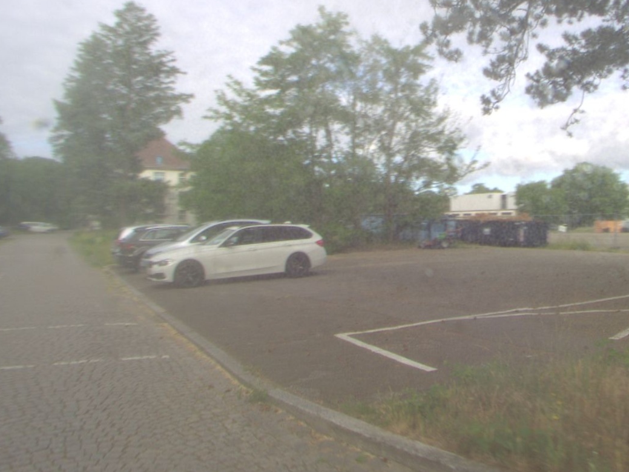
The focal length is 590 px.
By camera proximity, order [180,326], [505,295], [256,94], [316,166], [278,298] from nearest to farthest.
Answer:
[180,326], [505,295], [278,298], [316,166], [256,94]

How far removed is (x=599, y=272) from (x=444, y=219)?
17.3m

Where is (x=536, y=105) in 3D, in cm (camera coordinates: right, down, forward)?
(454, -258, 1158)

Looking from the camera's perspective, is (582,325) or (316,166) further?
(316,166)

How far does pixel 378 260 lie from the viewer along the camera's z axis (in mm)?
21093

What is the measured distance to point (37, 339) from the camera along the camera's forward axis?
879cm

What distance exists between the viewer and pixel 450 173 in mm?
29344

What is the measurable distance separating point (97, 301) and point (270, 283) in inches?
153

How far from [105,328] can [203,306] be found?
2.29 meters

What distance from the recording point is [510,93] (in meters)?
11.8

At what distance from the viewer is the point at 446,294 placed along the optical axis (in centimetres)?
1162

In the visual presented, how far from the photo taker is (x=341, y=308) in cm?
1045

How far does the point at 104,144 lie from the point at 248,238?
235ft

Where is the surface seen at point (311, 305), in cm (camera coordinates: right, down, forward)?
(-2, 121, 1096)

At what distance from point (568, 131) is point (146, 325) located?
8928 mm

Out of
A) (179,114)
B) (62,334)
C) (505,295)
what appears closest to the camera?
(62,334)

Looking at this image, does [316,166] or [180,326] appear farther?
[316,166]

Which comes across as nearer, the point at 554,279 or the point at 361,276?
the point at 554,279

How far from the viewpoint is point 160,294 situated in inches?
553

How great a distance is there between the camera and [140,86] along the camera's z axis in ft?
269

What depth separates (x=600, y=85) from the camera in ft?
37.6

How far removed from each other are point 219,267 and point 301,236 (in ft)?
7.65

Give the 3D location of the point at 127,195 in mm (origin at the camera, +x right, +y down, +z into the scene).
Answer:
(-23666, -5108, 81503)
